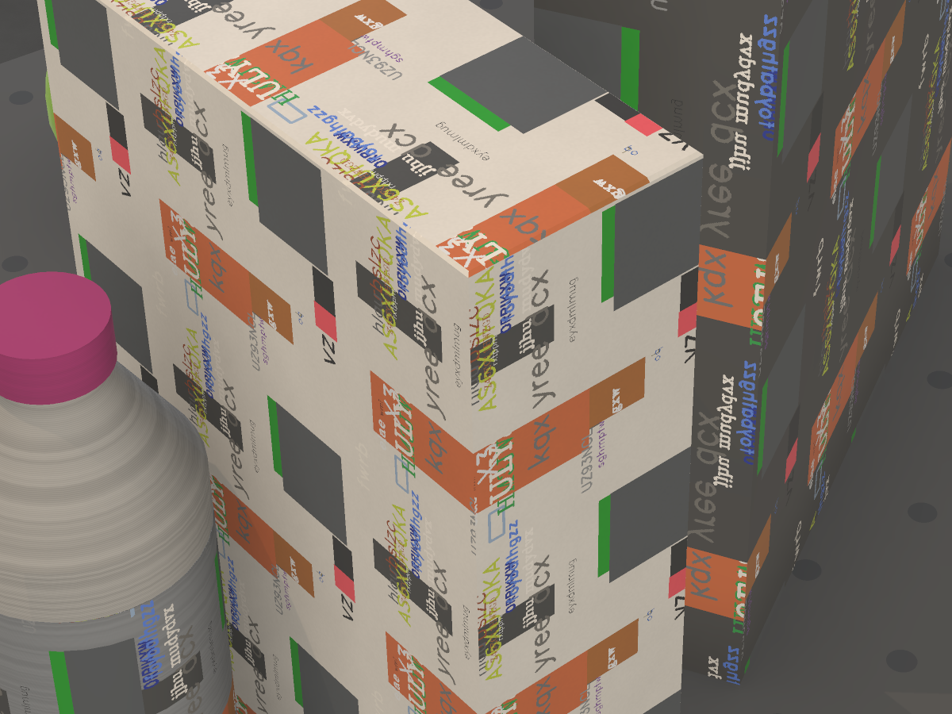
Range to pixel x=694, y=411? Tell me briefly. Maybe 0.66 m.
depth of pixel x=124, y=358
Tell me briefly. Pixel x=124, y=358 sits about 0.67 m away.
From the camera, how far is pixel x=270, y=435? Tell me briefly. 0.62 m or so.
